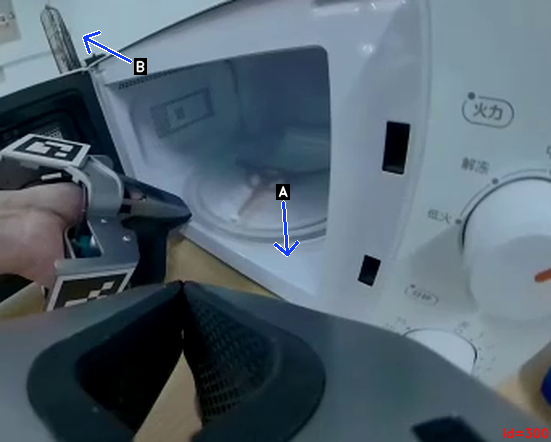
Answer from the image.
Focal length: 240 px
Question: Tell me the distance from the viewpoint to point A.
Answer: 9.8 inches

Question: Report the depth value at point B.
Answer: 47.6 inches

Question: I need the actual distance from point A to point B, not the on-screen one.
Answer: 92.5 inches

